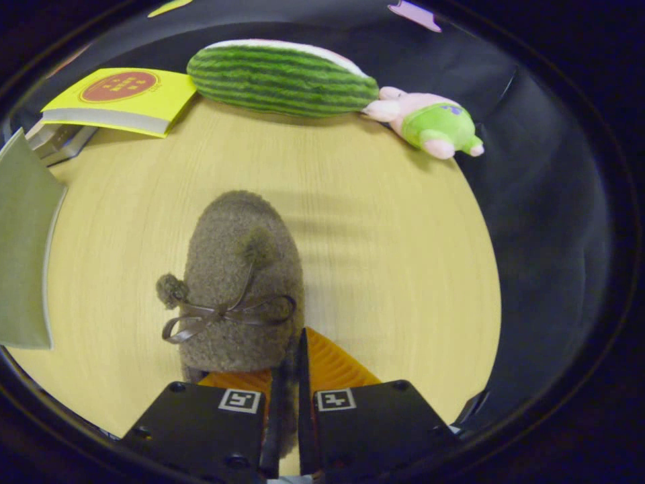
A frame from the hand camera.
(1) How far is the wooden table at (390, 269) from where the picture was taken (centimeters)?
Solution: I'd estimate 21.9 centimeters.
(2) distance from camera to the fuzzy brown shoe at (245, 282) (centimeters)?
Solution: That's 11.2 centimeters.
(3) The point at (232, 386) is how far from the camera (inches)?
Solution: 2.8 inches or so.
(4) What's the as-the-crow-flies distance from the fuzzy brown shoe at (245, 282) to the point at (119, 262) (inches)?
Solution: About 6.0 inches.
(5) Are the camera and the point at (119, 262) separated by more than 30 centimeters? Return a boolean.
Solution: false
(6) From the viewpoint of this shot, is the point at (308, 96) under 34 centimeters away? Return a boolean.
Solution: true
